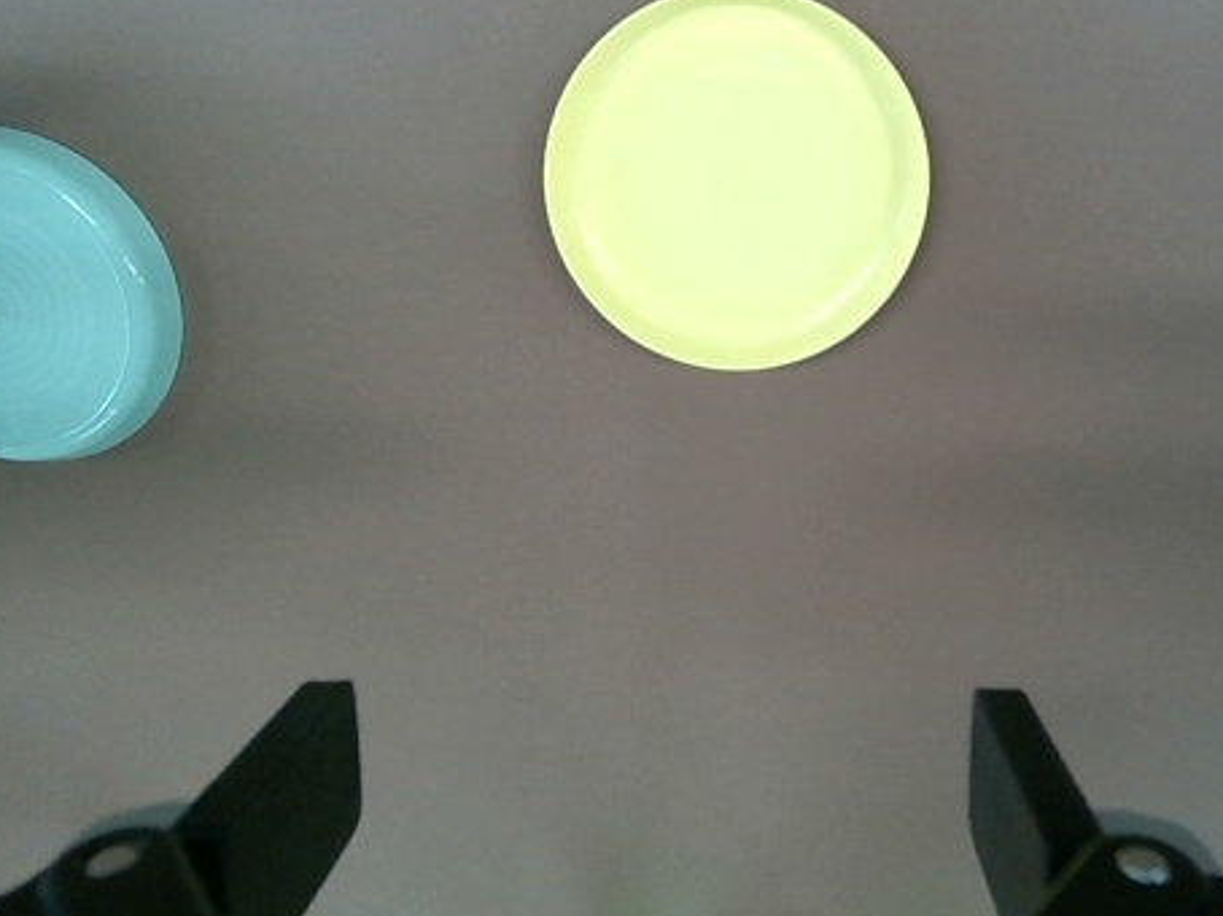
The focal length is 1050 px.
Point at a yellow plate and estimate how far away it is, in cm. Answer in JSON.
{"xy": [739, 176], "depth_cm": 51.6}
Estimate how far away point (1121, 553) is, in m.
0.556
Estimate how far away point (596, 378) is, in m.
0.547
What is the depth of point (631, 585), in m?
0.575
